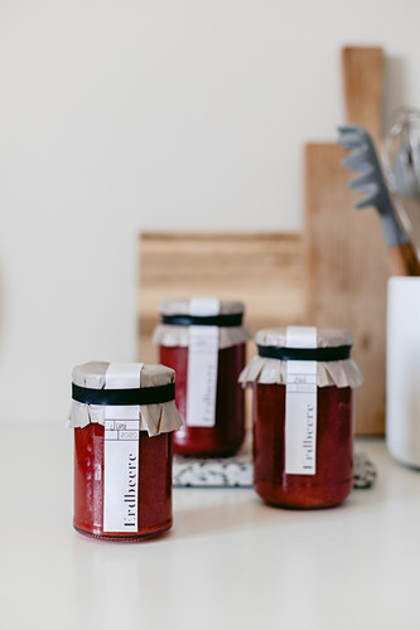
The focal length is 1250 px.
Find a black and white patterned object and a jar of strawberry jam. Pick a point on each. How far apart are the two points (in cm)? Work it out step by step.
Black and white patterned object: at (244, 471), depth ≈ 97.9 cm
Jar of strawberry jam: at (303, 416), depth ≈ 90.2 cm
Offset across the image ≈ 6.4 cm
Depth offset = 97.9 - 90.2 = 7.7 cm
Distance = √(offset across the image² + depth offset²) = √(6.4² + 7.7²) = 10.0 cm
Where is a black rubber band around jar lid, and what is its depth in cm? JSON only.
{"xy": [124, 395], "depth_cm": 83.0}
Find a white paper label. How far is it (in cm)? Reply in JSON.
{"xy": [121, 454], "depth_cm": 83.2}
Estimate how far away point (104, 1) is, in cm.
120.6
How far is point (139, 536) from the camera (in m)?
0.848
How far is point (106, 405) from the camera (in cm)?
83.2
